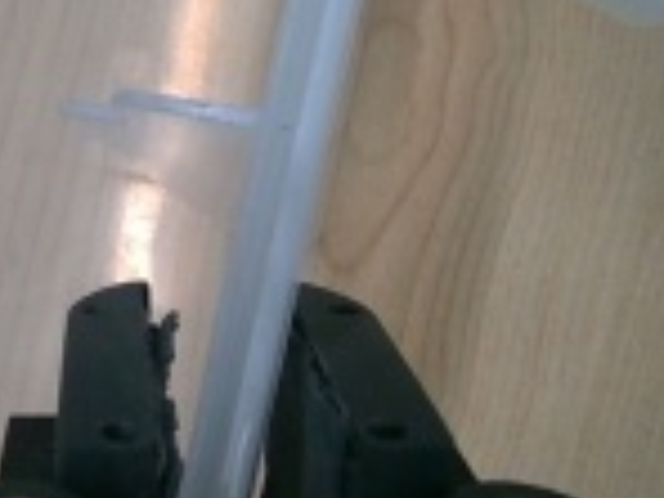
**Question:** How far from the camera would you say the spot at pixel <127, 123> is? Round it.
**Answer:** Estimated at 0.18 m.

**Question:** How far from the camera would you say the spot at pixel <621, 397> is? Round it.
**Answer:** Estimated at 0.17 m.

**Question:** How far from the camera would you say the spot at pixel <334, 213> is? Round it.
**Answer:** Estimated at 0.17 m.

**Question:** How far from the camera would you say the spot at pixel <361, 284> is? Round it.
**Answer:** Estimated at 0.17 m.

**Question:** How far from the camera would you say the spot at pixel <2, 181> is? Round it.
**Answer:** Estimated at 0.18 m.

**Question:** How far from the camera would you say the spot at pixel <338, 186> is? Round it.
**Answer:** Estimated at 0.18 m.

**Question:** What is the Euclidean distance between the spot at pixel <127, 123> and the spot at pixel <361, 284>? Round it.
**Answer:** Just about 0.05 m.

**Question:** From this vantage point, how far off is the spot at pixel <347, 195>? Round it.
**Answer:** It's 0.18 m away.

